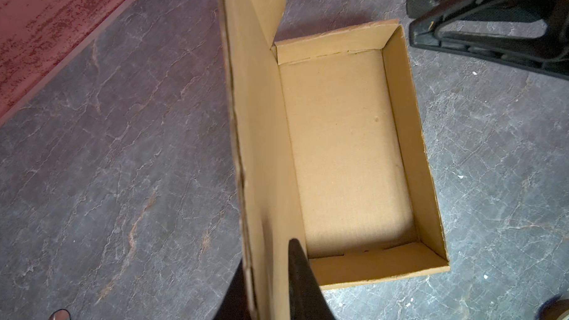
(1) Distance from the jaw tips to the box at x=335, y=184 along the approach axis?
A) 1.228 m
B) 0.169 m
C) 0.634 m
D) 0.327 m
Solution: B
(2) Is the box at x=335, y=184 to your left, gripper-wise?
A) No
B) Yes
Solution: A
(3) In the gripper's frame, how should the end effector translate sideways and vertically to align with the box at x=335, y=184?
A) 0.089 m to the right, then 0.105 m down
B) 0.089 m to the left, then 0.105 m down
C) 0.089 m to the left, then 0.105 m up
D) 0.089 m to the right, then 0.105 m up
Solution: A
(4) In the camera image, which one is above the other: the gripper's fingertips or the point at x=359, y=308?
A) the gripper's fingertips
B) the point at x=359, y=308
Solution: A
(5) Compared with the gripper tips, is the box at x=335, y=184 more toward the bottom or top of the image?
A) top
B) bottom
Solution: A
